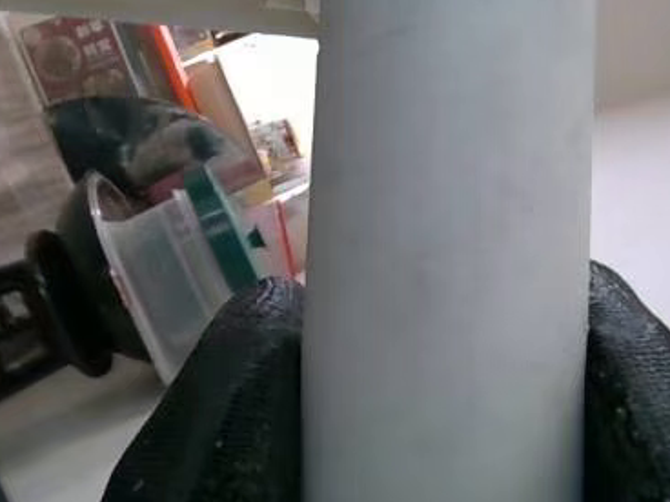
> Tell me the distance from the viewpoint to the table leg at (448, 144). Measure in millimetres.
64 millimetres.
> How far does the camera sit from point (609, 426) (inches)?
It's about 2.6 inches away.
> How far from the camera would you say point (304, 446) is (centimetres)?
Maybe 7.2 centimetres.
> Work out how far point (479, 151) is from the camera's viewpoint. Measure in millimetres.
It's roughly 64 millimetres from the lens.
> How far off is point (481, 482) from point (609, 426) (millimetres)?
Just about 13 millimetres.
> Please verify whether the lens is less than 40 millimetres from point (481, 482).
No.
